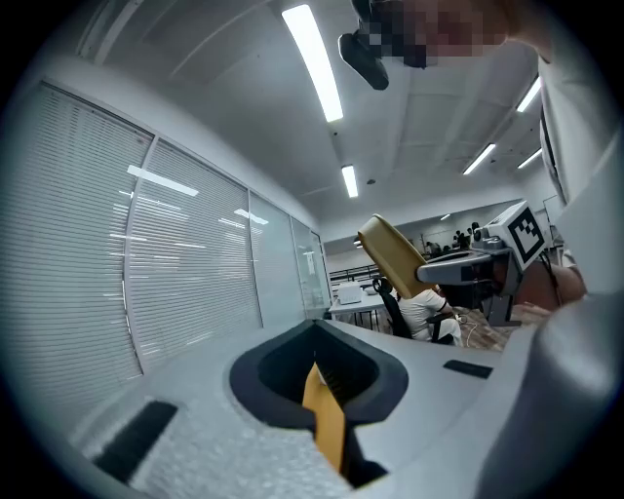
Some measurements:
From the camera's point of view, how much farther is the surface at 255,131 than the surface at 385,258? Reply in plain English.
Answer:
From the viewpoint, the surface at 255,131 is farther than the surface at 385,258 by approximately 1.60 m.
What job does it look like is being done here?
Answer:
A gripper seems to be handling a flat tan or yellowish object, though the exact task isn't clear.
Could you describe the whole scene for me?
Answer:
This is a fisheye view of a bright indoor workspace with long ceiling lights and a glass partition with blinds on the left. Pale gripper hardware fills the foreground, with a tan flat object and a black-and-white square marker beyond it. Someone in white is sitting on a dark chair in the background, near a white table.
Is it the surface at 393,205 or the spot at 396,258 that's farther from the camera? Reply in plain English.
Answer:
Ranking the surface at 393,205 and the spot at 396,258 by depth, the farther comes out as the surface at 393,205.
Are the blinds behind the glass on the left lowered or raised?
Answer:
Lowered
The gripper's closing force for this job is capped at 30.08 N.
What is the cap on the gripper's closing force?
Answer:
The gripper's closing force is capped at 30.08 N.
